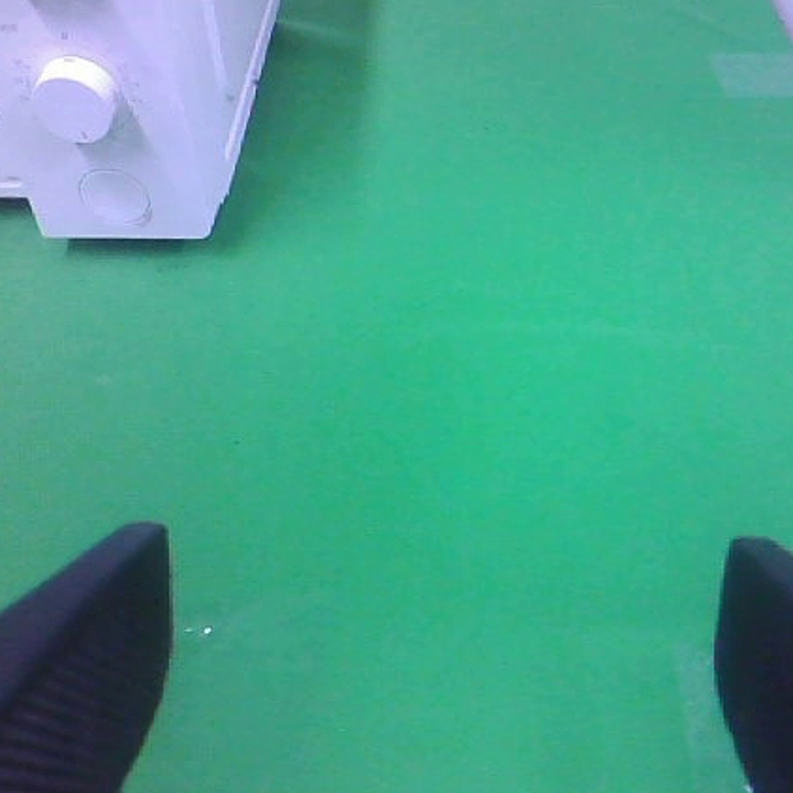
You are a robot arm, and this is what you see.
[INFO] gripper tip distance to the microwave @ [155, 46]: 379 mm.
